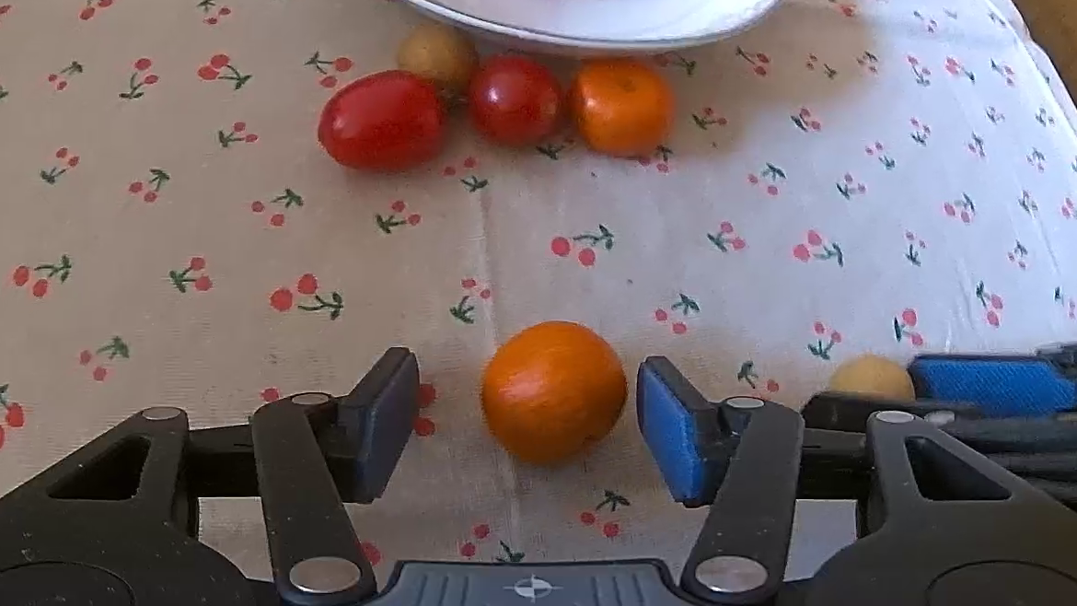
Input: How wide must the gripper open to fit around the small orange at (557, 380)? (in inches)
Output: Close to 1.2 inches.
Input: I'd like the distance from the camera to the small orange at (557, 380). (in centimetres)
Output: Somewhere near 13.7 centimetres.
